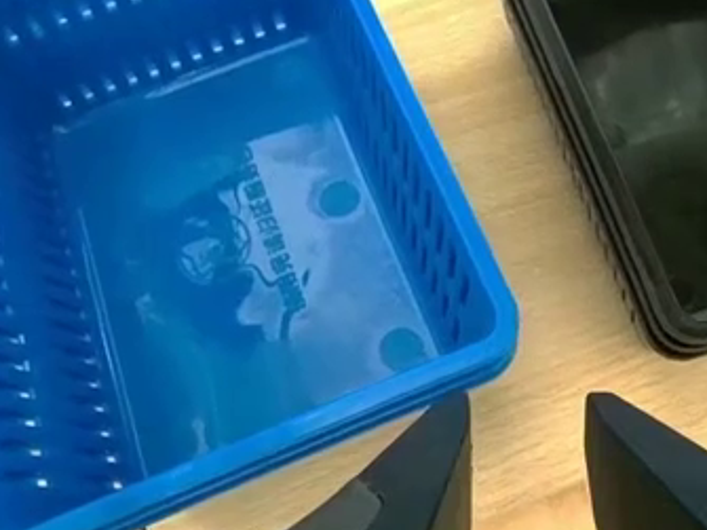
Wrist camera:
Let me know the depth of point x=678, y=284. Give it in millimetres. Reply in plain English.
The distance between the camera and point x=678, y=284 comes out to 189mm.

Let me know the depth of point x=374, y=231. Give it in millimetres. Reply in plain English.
The distance between the camera and point x=374, y=231 comes out to 212mm.

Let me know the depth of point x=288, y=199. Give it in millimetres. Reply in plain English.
The distance between the camera and point x=288, y=199 comes out to 223mm.

